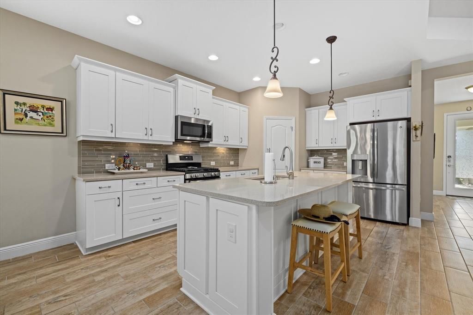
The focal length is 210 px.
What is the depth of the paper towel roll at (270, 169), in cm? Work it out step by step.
Opposite edges: (269, 152), (269, 182)
Real size ≈ 29.1 cm
Size in pixels = 182 - 152 = 30 px
Depth = focal length * real size / size in pixels = 210 * 29.1 / 30 = 203.7 cm
